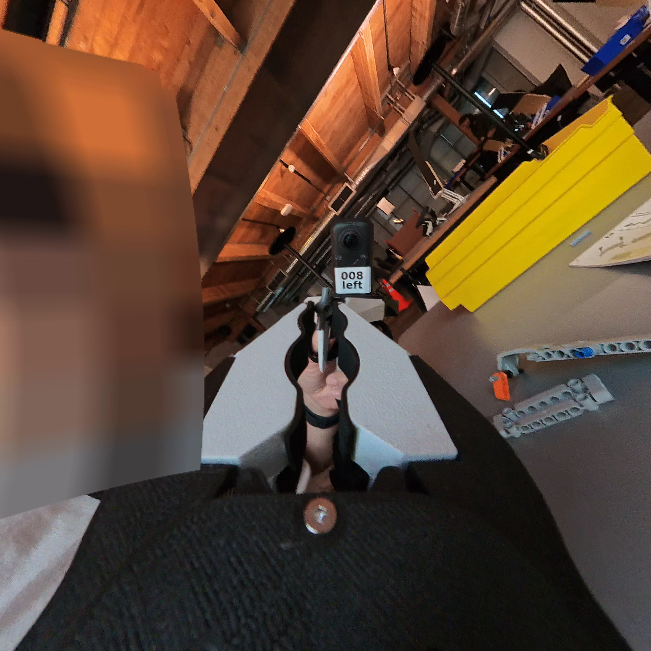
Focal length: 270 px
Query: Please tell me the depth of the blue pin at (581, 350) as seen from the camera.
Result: 17.3 cm
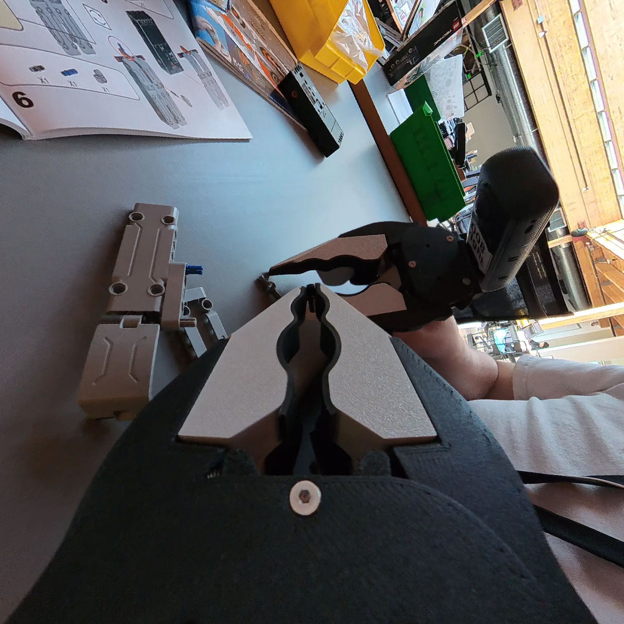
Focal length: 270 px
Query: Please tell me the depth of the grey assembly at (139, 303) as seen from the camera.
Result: 12.6 cm
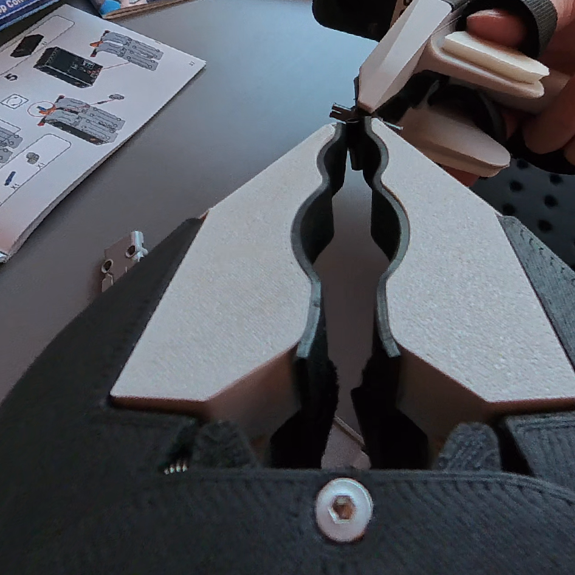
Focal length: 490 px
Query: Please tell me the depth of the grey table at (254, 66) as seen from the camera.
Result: 35.5 cm
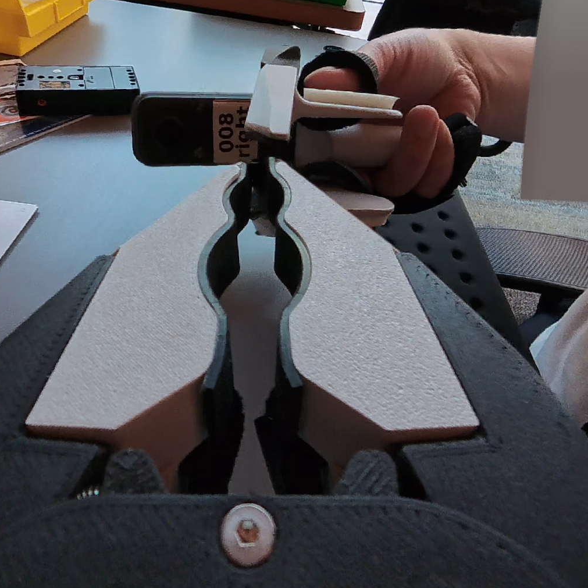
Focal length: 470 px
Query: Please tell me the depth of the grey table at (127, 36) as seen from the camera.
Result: 54.3 cm
